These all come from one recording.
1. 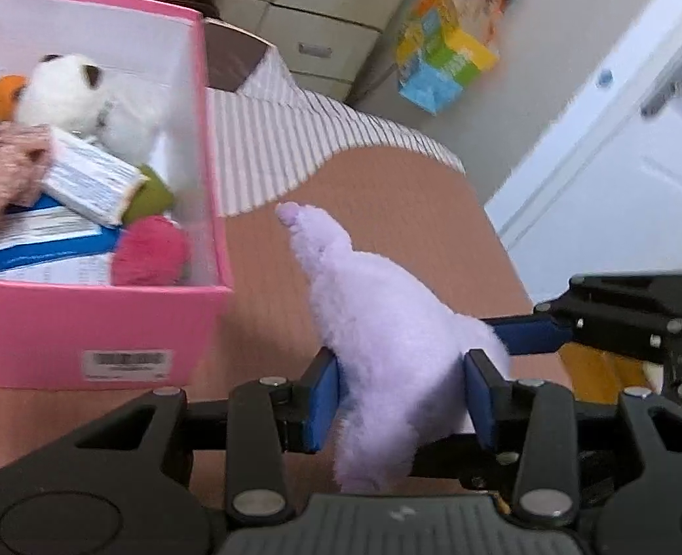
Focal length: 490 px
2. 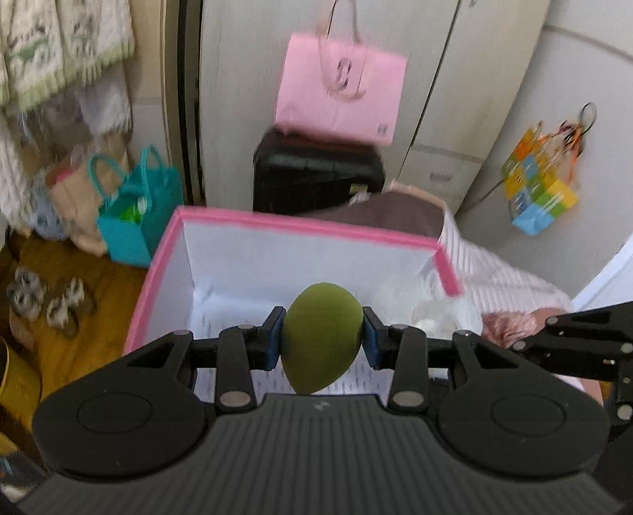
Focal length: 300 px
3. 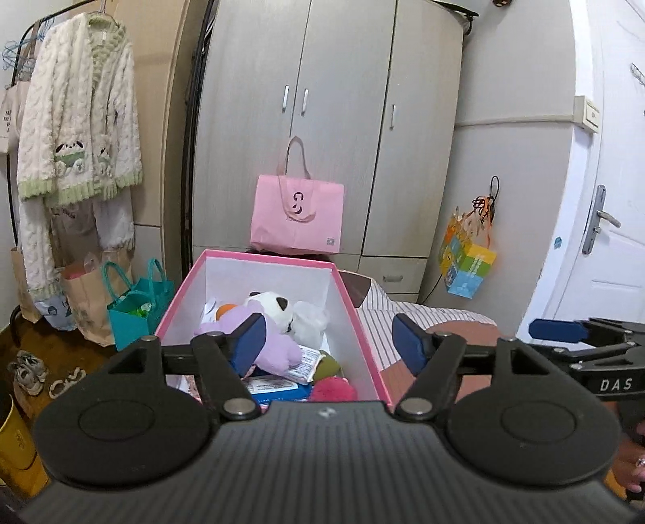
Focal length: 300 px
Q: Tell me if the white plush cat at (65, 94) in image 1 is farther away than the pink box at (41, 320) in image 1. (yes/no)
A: yes
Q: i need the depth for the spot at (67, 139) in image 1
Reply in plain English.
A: About 288 mm from the camera.
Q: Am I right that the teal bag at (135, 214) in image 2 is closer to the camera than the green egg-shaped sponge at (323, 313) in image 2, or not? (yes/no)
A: no
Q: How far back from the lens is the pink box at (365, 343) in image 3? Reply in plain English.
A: Close to 289 mm.
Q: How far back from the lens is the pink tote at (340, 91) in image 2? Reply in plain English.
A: 676 mm.
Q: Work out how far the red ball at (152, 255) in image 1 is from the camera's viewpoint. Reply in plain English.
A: Around 286 mm.
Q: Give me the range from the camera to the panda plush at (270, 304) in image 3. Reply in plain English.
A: 389 mm.
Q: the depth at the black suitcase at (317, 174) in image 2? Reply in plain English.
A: It's about 743 mm away.
